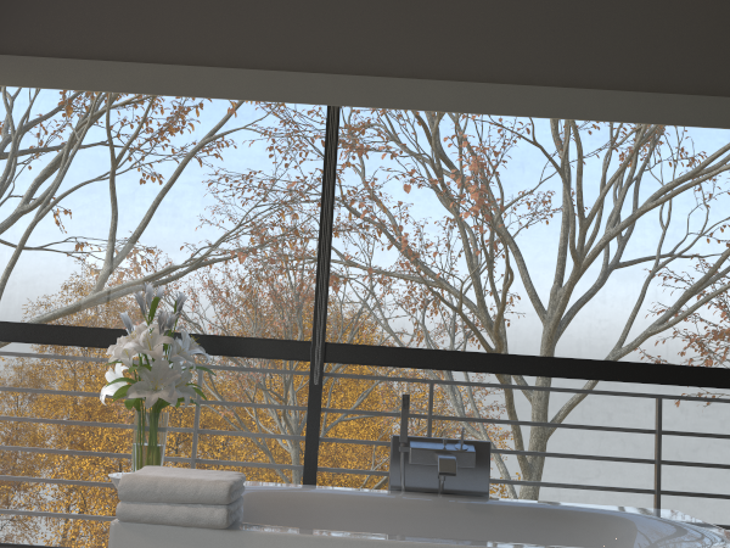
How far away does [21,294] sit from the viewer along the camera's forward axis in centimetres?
715

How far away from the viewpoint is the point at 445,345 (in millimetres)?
6663

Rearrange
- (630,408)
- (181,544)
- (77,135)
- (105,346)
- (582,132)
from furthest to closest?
(77,135), (582,132), (630,408), (105,346), (181,544)

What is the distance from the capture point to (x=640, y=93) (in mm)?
5047

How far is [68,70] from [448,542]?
3.06m

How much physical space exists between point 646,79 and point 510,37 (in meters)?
0.67

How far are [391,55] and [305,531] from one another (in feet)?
8.77

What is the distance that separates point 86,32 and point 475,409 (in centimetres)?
1486

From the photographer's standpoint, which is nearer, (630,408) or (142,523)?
(142,523)

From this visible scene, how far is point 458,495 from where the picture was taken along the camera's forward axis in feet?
14.3

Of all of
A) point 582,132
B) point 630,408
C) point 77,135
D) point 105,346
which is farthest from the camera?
point 77,135

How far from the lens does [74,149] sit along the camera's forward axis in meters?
17.5

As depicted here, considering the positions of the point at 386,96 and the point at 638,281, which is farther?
the point at 638,281

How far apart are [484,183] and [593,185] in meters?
11.4

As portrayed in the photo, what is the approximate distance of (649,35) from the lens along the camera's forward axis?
16.7 ft

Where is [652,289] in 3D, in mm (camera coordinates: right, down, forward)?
(1788, 90, 6807)

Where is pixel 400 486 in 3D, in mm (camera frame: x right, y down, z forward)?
(141, 841, 4366)

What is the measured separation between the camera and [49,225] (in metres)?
7.26

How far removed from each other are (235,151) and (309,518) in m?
3.58

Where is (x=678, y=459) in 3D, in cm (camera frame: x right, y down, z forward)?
(186, 109, 657)

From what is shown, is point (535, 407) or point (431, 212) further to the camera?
point (535, 407)

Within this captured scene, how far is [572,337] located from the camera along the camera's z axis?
22.0 ft

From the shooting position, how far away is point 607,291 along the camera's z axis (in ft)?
22.3
